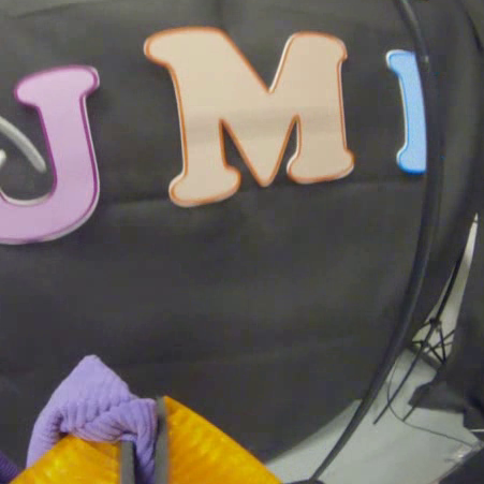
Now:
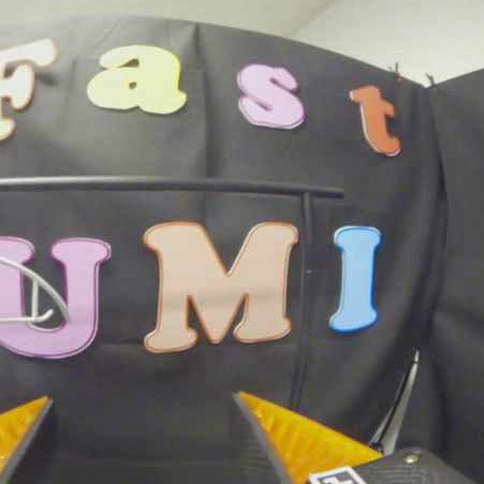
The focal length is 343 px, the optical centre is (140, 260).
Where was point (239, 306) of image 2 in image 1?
[290, 133]
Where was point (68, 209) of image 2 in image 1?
[31, 44]
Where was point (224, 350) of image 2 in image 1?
[276, 198]
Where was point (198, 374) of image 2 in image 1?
[244, 235]
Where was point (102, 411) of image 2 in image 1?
[129, 301]
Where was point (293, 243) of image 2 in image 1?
[342, 58]
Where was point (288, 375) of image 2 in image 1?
[357, 228]
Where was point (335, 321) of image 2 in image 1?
[402, 158]
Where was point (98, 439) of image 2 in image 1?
[131, 339]
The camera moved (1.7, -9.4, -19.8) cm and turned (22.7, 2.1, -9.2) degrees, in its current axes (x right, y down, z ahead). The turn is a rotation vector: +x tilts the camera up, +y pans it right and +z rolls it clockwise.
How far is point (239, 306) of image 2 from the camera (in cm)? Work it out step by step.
In image 1: (290, 133)
Lens distortion: too large to triangulate
Depth by eye ~ 73.6 cm
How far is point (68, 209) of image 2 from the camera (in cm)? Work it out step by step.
In image 1: (31, 44)
Lens distortion: too large to triangulate
Depth by eye ~ 72.4 cm
